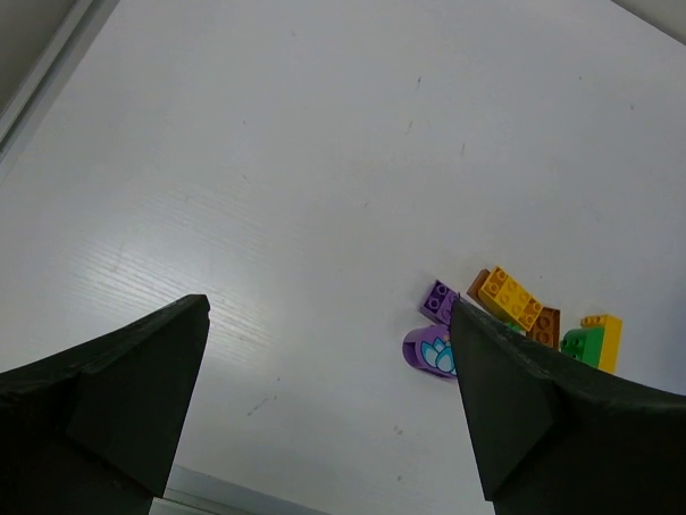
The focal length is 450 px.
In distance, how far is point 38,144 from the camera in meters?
0.370

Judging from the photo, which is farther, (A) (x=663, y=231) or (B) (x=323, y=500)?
(A) (x=663, y=231)

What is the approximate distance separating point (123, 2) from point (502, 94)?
1.322ft

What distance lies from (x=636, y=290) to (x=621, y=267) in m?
0.031

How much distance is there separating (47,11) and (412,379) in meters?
0.477

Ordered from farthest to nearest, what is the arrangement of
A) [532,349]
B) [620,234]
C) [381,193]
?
[620,234] > [381,193] > [532,349]

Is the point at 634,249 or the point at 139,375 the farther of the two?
the point at 634,249

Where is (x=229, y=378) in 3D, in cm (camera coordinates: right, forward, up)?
(-9.5, 37.3, -10.1)

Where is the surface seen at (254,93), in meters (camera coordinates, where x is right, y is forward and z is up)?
(-0.085, 0.429, 0.157)

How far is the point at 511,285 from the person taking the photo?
42.8 centimetres

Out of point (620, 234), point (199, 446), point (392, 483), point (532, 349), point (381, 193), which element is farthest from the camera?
point (620, 234)

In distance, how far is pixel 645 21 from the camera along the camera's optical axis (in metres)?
0.607

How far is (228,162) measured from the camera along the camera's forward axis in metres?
0.409

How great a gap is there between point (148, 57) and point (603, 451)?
46.1 cm

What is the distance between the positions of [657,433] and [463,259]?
41.0cm

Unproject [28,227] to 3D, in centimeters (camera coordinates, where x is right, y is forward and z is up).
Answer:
(-25.3, 35.6, 2.4)

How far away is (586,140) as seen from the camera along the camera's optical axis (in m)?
0.528

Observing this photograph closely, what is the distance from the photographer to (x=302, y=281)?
404 mm

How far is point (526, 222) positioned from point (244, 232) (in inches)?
11.73

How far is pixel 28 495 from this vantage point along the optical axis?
0.227ft

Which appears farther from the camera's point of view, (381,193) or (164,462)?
(381,193)

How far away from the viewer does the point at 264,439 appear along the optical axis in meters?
0.370

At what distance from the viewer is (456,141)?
478 millimetres
